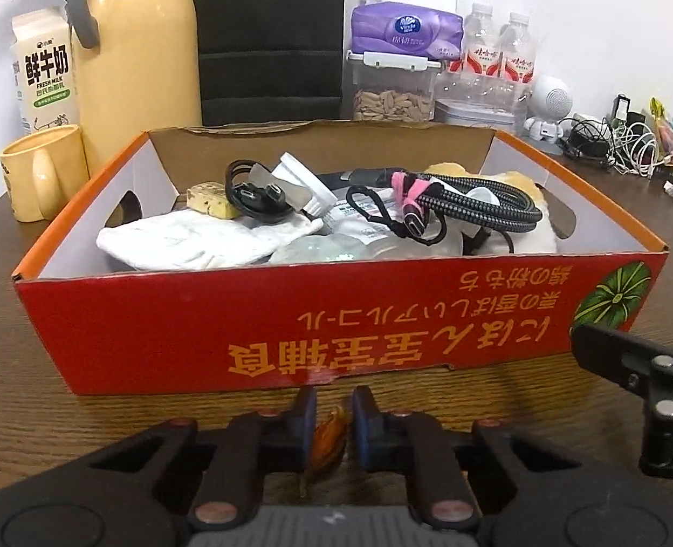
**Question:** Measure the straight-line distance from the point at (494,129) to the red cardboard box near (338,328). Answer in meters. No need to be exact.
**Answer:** 0.30

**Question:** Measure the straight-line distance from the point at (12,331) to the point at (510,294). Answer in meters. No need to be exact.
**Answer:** 0.29

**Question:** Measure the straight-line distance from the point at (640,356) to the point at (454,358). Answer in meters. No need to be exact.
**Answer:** 0.09

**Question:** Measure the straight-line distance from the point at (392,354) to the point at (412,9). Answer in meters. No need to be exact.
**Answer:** 0.44

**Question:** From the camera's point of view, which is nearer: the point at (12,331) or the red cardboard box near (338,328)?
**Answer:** red cardboard box near (338,328)

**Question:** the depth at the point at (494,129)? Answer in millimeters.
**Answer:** 352

